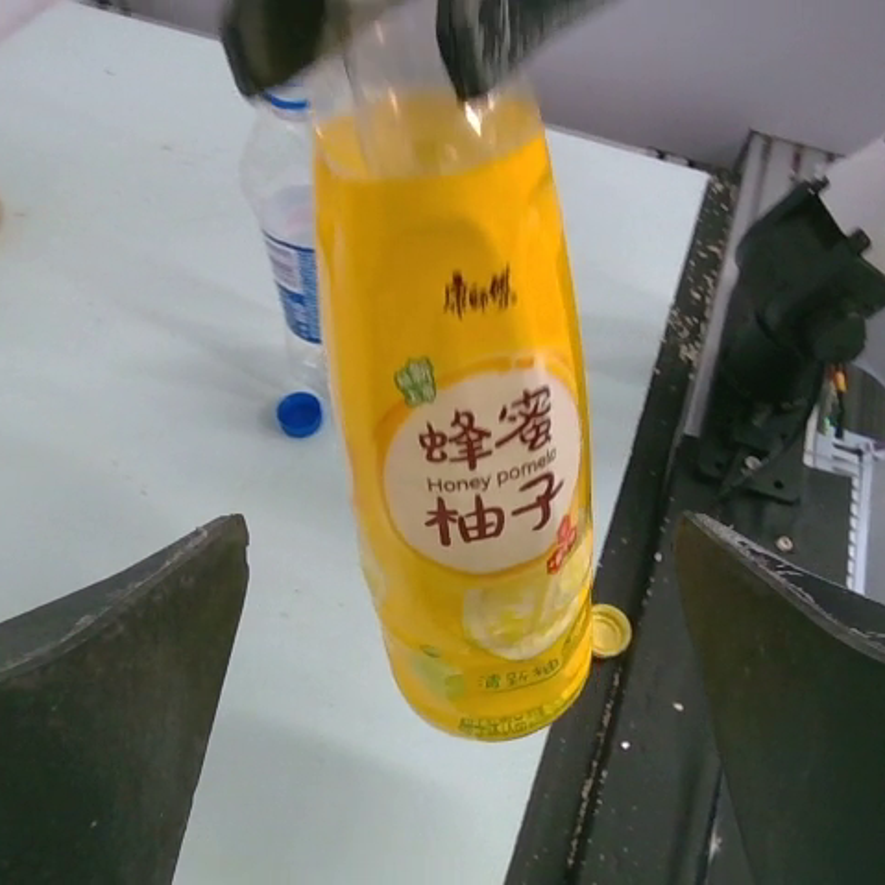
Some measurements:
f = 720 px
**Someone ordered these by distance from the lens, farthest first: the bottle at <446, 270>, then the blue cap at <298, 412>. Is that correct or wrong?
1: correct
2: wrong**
2

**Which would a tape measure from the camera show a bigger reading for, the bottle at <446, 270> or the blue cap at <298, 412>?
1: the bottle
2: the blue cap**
2

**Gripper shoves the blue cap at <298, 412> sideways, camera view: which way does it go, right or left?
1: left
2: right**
1

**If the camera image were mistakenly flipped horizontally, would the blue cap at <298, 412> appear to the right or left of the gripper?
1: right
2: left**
1

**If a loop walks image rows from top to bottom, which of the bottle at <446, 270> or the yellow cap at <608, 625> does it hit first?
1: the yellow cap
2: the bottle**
2

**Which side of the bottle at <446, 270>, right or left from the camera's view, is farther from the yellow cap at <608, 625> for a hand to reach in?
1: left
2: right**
1

